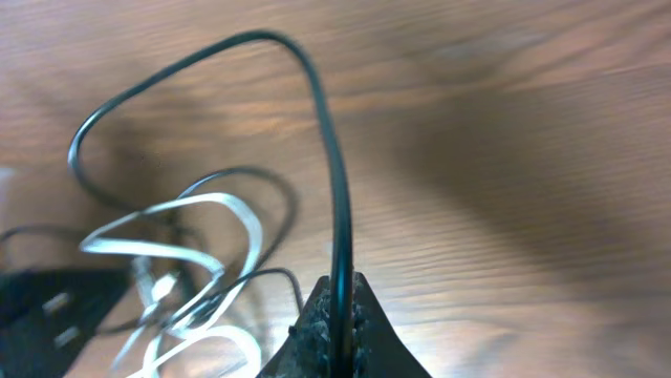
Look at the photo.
Distance of the point at 264,147 relative to the point at 304,33 in centimeters? Digits only.
11.1

Say how much deeper the point at 304,33 sits than the point at 41,317. Answer in centimeters. Digits only.
12.1

Estimate the real-world distance between the point at 160,193 and the point at 624,126. Answer in centimeters. Digits only.
37.8

At what distance from the camera does the point at 37,307 appear in centimeters? Digits only.
18.5

Where along the depth axis is the point at 160,193, counting from the camera in centimeters? Digits only.
29.6

Is distance camera to the point at 451,144 smaller than 38 cm?
Yes

Where along the depth axis is the point at 264,147, counting from the camera in centimeters? Digits only.
29.2

